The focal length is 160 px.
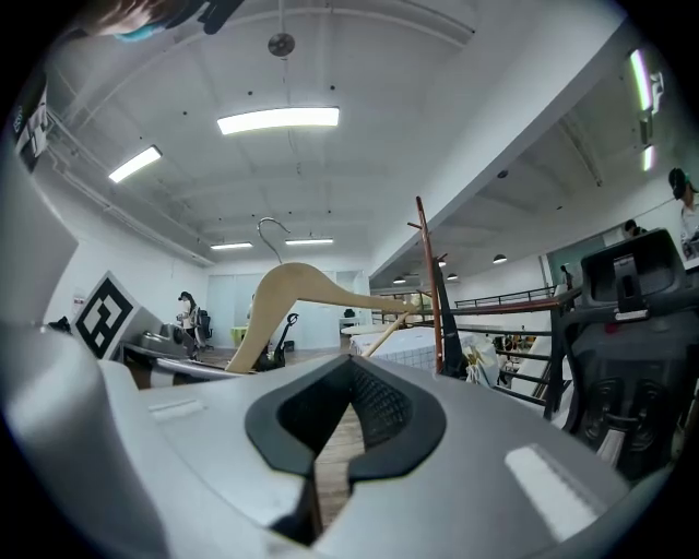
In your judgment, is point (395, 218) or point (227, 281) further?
point (227, 281)

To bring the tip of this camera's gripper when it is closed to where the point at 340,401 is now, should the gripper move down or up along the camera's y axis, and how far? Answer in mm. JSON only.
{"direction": "down", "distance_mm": 23}

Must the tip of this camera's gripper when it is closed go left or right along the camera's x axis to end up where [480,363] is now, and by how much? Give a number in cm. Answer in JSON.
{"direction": "right", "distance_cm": 54.6}

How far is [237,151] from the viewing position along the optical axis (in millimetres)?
2098

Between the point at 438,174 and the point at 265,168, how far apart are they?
297.9 centimetres

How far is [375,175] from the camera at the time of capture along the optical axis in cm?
305.0

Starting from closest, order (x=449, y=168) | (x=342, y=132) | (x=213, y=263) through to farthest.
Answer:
(x=449, y=168) < (x=342, y=132) < (x=213, y=263)

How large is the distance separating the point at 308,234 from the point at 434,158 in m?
4.045

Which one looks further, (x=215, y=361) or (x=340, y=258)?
(x=340, y=258)

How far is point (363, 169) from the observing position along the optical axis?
290.6 cm

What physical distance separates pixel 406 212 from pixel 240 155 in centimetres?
311.9

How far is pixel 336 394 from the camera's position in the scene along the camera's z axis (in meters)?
0.083

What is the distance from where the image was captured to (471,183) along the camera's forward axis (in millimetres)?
1260

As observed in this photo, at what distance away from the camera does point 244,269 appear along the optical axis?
4.725 metres

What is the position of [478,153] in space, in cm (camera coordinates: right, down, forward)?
(113.9, -110.4, 105.5)

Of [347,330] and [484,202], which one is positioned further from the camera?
[484,202]

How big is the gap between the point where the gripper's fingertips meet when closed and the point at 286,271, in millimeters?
115

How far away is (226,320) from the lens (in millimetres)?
4279

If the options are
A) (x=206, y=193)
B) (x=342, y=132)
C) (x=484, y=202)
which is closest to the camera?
(x=342, y=132)

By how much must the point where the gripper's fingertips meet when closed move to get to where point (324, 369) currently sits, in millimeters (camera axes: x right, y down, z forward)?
(-8, -2, -25)

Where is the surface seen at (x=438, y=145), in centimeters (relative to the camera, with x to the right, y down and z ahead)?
(103.5, -156.6, 154.0)

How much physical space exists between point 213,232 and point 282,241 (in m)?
2.208

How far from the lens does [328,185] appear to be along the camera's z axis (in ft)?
10.713

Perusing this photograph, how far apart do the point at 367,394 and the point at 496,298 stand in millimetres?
7002

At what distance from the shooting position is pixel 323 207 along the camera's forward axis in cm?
400.6

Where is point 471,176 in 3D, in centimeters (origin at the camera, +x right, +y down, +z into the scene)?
(112.2, -94.0, 121.3)

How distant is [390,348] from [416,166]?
2446 millimetres
